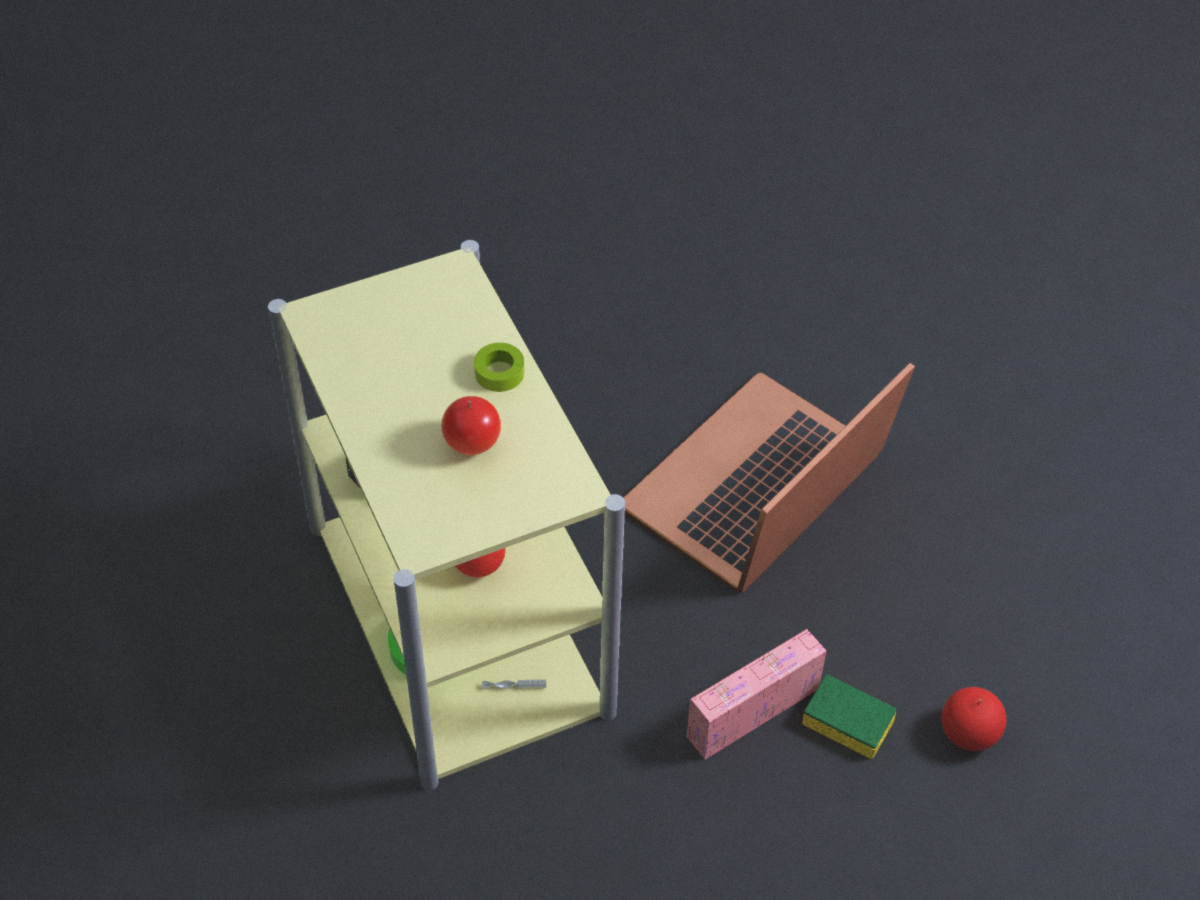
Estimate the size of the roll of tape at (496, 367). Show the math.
Physical span ~ 5.3 cm
Edges: (474, 367), (523, 367)
Span in the image = 523 - 474 = 49 px
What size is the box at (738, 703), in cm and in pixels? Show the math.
Physical span ~ 19.3 cm
Edges: (687, 735), (825, 650)
Span in the image = sqrt((825 - 687)**2 + (735 - 650)**2) = 162 px
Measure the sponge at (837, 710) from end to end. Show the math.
Physical span ~ 9.7 cm
Edges: (812, 698), (885, 734)
Span in the image = sqrt((885 - 812)**2 + (734 - 698)**2) = 81 px
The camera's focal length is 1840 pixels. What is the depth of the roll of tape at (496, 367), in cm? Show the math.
Distance = focal length * physical span / span in the image = 1840 * 5.3 / 49 = 199.0 cm
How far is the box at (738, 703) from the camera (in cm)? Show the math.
Distance = focal length * physical span / span in the image = 1840 * 19.3 / 162 = 219.2 cm
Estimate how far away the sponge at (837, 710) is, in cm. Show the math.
Distance = focal length * physical span / span in the image = 1840 * 9.7 / 81 = 220.3 cm
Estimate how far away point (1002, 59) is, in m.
2.997
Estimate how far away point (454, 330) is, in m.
2.040
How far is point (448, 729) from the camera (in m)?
2.205
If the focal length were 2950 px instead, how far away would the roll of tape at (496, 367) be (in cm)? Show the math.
Distance = focal length * physical span / span in the image = 2950 * 5.3 / 49 = 319.1 cm
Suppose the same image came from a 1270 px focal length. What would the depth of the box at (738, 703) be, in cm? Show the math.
Distance = focal length * physical span / span in the image = 1270 * 19.3 / 162 = 151.3 cm
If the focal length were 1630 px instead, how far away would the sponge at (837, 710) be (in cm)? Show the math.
Distance = focal length * physical span / span in the image = 1630 * 9.7 / 81 = 195.2 cm
